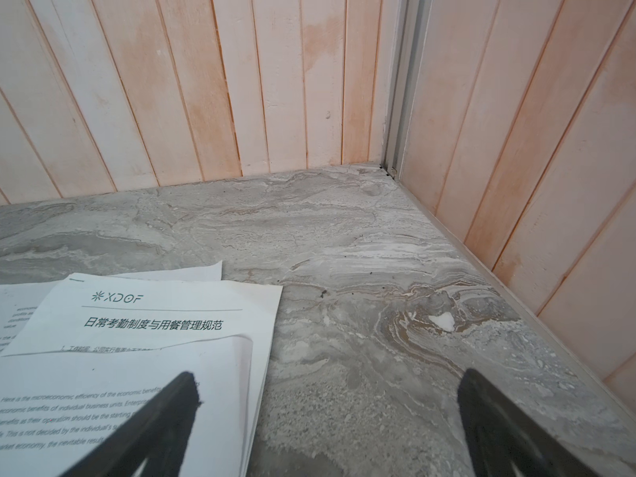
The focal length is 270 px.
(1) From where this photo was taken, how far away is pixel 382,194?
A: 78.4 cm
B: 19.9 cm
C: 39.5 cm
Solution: C
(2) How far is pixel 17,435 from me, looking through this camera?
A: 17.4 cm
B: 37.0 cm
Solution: A
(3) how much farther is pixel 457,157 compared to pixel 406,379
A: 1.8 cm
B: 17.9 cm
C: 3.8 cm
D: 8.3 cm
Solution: B
